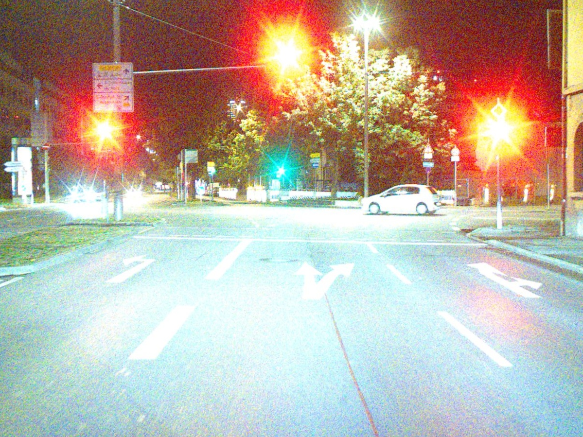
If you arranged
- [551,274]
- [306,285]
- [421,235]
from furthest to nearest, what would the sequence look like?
[421,235]
[551,274]
[306,285]

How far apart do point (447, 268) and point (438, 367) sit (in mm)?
8697

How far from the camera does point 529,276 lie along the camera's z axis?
13.9 m

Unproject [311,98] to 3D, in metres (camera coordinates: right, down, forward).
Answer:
(1.46, -8.46, 57.72)

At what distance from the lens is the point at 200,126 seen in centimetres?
7738

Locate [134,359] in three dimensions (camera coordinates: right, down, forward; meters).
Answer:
(-1.42, 1.22, 7.15)

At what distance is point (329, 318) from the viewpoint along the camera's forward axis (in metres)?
9.49

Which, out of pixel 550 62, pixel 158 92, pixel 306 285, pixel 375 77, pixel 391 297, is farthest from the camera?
pixel 375 77

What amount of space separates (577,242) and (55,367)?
1659 cm

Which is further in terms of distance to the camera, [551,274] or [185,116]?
[185,116]

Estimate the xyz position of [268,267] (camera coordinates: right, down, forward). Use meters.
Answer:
(-0.46, 0.89, 15.27)

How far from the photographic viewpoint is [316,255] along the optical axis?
58.7 feet

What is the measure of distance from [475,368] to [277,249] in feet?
42.2

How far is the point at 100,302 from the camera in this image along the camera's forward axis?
411 inches

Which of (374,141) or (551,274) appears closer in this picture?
(551,274)

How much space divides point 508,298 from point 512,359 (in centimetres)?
422

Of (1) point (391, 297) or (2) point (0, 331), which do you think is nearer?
(2) point (0, 331)

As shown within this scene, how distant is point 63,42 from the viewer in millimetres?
28799

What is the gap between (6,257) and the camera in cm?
1501

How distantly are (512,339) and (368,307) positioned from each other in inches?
97.3

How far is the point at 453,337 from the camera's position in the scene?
8.38 meters

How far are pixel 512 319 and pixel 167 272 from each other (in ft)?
21.8

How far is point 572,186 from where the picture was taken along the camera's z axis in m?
21.7
